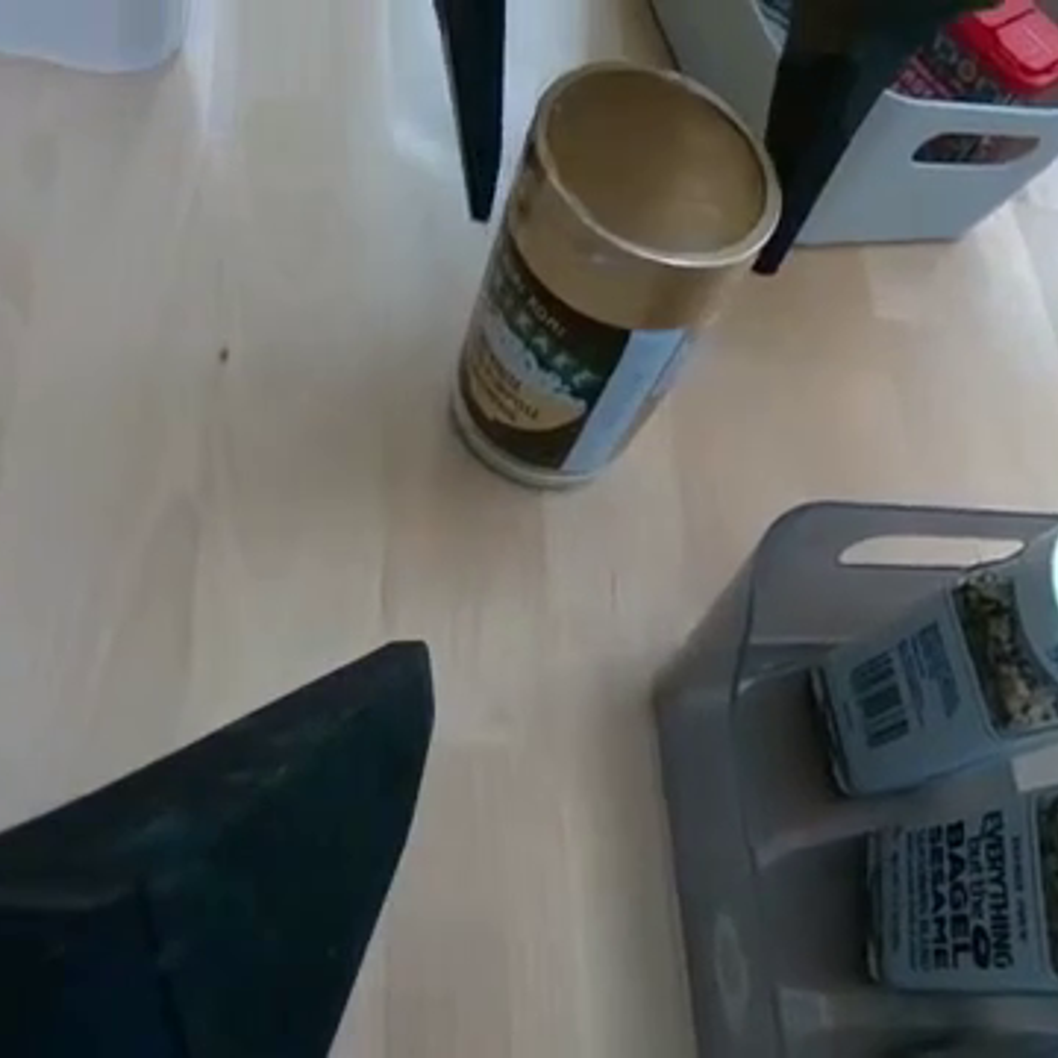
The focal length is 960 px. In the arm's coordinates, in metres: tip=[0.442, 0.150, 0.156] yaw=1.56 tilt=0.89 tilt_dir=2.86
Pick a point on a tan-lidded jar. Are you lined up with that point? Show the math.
Tan-lidded jar: pixel (648, 189)
Where the gripper would land if lowered straight down: (513, 879)
Error right in the image ≈ 0.001 m
Error up in the image ≈ 0.134 m
Image right, in the arm's axes = (cos(yaw), sin(yaw)) = (cos(1.56), sin(1.56)) = (0.011, 1.000)
Image up, in the arm's axes = (-sin(yaw), cos(yaw)) = (-1.000, 0.011)
Move = error right × image right + error up × image up = 0.001 × (0.011, 1.000) + 0.134 × (-1.000, 0.011) = (-0.134, 0.002) m
New position = tip + move = (0.442, 0.150) + (-0.134, 0.002) = (0.308, 0.152) m
Distance to move = √((-0.134)² + 0.002²) = 0.134 m
Lined up (within 0.02 m)? 0.134 ≥ 0.02, so no
